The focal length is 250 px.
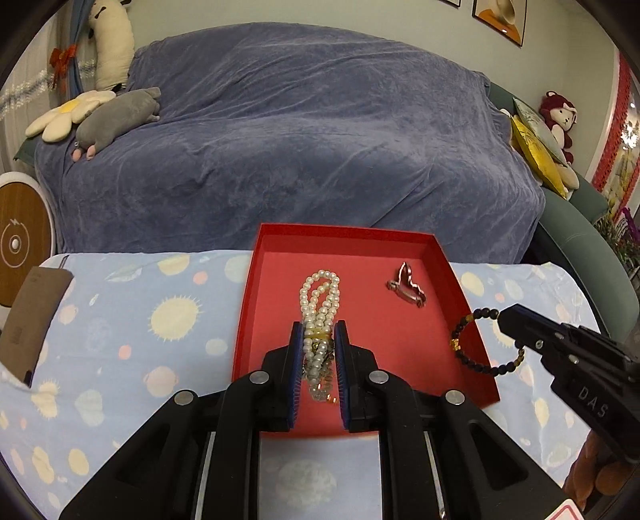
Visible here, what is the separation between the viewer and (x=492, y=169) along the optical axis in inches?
30.34

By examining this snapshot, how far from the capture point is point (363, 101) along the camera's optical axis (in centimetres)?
85.4

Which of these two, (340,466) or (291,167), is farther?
(291,167)

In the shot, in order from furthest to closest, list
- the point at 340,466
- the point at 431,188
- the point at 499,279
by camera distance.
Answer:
the point at 431,188, the point at 499,279, the point at 340,466

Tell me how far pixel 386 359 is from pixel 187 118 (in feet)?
3.570

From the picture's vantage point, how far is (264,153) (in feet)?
2.066

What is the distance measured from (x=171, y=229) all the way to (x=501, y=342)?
0.900 meters

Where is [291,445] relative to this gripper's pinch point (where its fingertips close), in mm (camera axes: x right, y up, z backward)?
(-26, -121, -46)

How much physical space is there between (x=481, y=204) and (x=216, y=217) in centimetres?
91.4

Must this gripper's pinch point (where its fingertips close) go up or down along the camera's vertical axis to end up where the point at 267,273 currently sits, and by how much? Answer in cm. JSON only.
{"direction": "up", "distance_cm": 2.9}

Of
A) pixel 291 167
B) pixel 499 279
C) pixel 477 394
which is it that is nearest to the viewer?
pixel 477 394

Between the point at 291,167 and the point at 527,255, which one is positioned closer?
the point at 291,167

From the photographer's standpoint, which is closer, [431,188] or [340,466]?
[340,466]

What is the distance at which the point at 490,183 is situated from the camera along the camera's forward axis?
2.411ft

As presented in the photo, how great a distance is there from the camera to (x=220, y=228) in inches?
28.59

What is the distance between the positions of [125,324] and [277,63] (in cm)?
107.1

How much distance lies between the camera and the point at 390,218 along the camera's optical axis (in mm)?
756

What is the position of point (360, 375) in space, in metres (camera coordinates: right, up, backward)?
(0.013, -0.036, -0.079)

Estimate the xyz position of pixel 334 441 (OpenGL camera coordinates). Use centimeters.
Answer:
(1.2, -15.4, -18.4)

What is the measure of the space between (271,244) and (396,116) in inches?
36.24

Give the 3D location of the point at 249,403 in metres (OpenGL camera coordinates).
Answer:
(-0.021, -0.039, -0.063)

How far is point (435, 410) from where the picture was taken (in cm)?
6.3

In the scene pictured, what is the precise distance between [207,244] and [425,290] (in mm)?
687

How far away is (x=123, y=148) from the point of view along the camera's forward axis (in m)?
0.581

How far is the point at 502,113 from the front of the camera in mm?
938

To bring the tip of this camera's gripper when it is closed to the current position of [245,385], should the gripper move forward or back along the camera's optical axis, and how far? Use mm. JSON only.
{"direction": "back", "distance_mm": 60}

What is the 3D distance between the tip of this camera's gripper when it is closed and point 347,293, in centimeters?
17.4
